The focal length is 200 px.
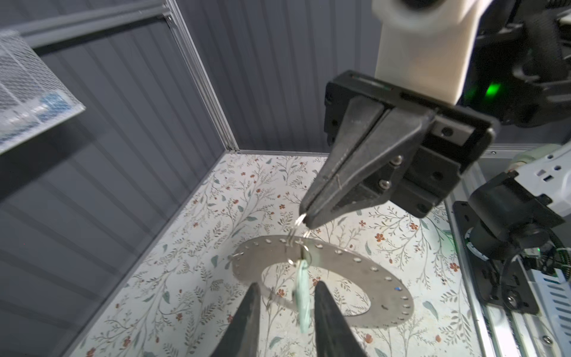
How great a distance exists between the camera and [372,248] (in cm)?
42.3

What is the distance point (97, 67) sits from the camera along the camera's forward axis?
17.53 inches

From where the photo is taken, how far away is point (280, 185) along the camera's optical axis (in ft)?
2.014

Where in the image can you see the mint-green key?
(302,299)

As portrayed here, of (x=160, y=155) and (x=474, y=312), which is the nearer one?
(x=474, y=312)

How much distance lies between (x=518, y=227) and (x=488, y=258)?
0.106 m

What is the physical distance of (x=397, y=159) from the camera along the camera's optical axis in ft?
0.412

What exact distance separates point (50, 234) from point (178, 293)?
0.271m

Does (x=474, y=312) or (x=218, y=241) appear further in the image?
(x=218, y=241)

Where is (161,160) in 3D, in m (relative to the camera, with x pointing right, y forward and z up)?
(-0.374, 0.600, 0.051)

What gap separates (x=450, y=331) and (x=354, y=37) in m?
0.575

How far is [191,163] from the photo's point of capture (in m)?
0.706

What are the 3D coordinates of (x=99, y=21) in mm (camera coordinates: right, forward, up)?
(-399, 428, 314)

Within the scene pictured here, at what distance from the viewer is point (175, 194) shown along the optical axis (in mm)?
656

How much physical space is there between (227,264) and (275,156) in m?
0.379

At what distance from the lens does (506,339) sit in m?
0.292

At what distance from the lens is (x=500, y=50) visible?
0.498 feet

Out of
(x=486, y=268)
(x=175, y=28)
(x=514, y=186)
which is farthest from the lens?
(x=175, y=28)
